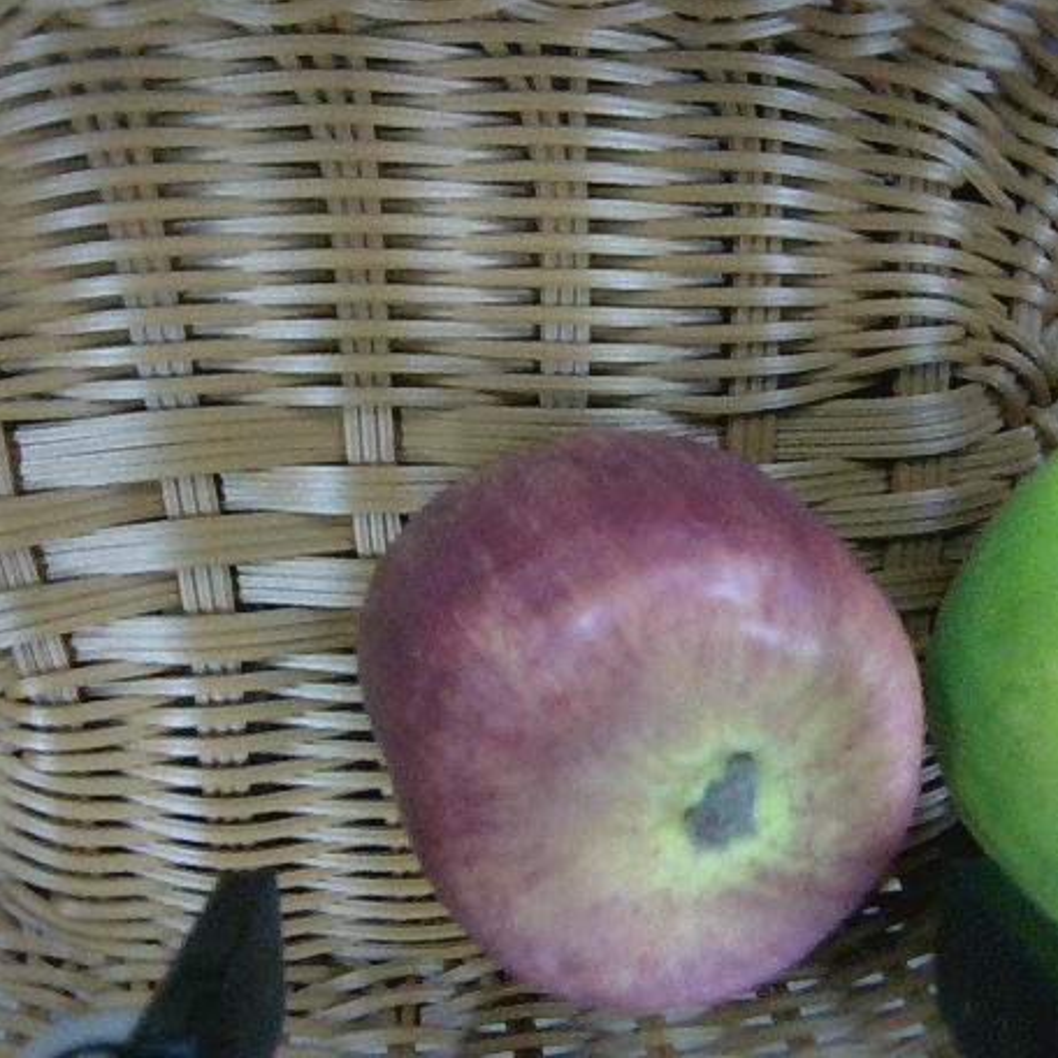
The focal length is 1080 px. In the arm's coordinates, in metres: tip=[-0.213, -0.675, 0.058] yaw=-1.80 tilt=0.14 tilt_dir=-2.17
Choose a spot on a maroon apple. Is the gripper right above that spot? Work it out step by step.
Maroon apple: at (643, 680)
Going straight down, the gripper lands at: (601, 889)
Offset right in the image ~ 0.001 m
Offset up in the image ~ 0.040 m
Image right, in the arm's axes = (cos(yaw), sin(yaw)) = (cos(-1.80), sin(-1.80)) = (-0.227, -0.974)
Image up, in the arm's axes = (-sin(yaw), cos(yaw)) = (0.974, -0.227)
Move = offset right * image right + offset up * image up = 0.001 * (-0.227, -0.974) + 0.040 * (0.974, -0.227) = (0.039, -0.010) m
Goal = tip + move = (-0.213, -0.675) + (0.039, -0.010) = (-0.174, -0.685) m
Distance to move = sqrt(0.039**2 + (-0.010)**2) = 0.040 m
Lined up (within 0.02 m)? 0.040 >= 0.02, so no
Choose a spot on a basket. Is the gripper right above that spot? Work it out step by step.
Basket: at (184, 251)
Going straight down, the gripper lands at: (601, 889)
Offset right in the image ~ -0.060 m
Offset up in the image ~ 0.096 m
Image right, in the arm's axes = (cos(yaw), sin(yaw)) = (cos(-1.80), sin(-1.80)) = (-0.227, -0.974)
Image up, in the arm's axes = (-sin(yaw), cos(yaw)) = (0.974, -0.227)
Move = offset right * image right + offset up * image up = -0.060 * (-0.227, -0.974) + 0.096 * (0.974, -0.227) = (0.107, 0.037) m
Goal = tip + move = (-0.213, -0.675) + (0.107, 0.037) = (-0.106, -0.638) m
Distance to move = sqrt(0.107**2 + 0.037**2) = 0.113 m
Lined up (within 0.02 m)? 0.113 >= 0.02, so no
